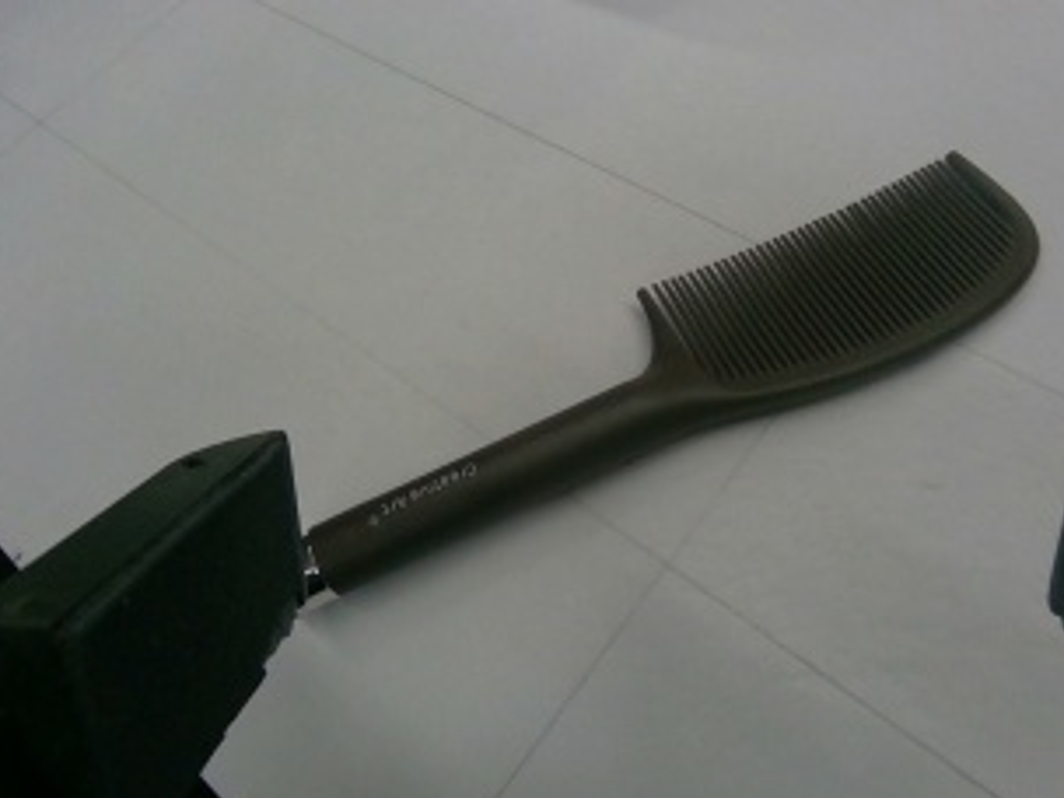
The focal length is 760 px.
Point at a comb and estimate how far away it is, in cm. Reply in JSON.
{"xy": [705, 376], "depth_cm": 19.6}
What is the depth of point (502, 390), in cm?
21.6
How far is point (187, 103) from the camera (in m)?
0.29
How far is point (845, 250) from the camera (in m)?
0.21
